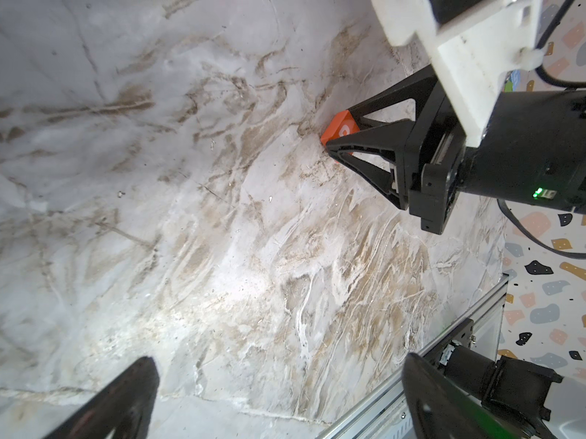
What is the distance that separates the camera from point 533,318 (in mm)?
582

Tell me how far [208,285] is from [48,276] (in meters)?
0.09

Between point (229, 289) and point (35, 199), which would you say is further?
point (229, 289)

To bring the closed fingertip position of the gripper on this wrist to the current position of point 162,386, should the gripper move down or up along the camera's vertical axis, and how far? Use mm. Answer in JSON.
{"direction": "down", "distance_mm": 58}

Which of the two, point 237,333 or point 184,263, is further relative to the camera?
point 237,333

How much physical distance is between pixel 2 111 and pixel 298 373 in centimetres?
27.5

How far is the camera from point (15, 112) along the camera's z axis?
0.368 feet

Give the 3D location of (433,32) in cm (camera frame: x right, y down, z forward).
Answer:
(5.7, -7.1, 10.7)

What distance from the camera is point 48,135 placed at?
120 millimetres

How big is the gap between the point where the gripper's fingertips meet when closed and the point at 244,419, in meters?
0.17

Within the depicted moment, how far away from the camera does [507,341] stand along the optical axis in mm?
625

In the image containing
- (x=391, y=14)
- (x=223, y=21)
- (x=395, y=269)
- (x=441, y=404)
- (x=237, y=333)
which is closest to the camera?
(x=441, y=404)

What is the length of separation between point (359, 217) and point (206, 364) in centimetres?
19.3

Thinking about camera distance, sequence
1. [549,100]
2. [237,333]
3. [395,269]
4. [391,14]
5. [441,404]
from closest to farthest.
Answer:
[441,404], [391,14], [549,100], [237,333], [395,269]

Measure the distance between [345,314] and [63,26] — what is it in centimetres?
29.9

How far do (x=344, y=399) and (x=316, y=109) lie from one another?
0.31m

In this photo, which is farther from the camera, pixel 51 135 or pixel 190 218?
pixel 190 218

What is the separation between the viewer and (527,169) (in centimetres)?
13.4

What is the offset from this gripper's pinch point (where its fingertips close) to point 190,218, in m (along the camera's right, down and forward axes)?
(-0.065, -0.054, 0.072)

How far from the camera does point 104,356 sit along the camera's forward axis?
14.5 cm

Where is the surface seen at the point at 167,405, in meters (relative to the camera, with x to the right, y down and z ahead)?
(-0.092, 0.127, 0.171)

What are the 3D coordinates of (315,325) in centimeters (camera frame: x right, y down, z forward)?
(2.2, 10.2, 25.0)

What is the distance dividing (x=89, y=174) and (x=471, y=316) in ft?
2.07

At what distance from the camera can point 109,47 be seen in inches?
5.11

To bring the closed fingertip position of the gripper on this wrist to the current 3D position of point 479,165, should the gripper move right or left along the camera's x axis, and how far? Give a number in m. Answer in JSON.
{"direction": "right", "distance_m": 0.109}

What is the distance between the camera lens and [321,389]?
0.27m

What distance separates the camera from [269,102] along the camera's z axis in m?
0.19
